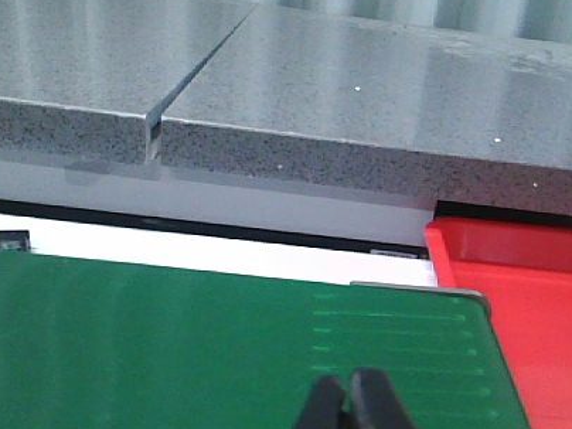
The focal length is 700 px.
The spot at pixel (19, 181) and the spot at pixel (490, 241): distance?
(a) 14.7 inches
(b) 62.3 inches
(c) 30.3 inches
Answer: a
The spot at pixel (503, 143) and the spot at pixel (160, 286): distance?
(a) 7.7 inches
(b) 12.5 inches
Answer: b
The spot at pixel (530, 377) and the spot at pixel (271, 364): distance?
(a) 7.8 inches
(b) 5.2 inches
Answer: a
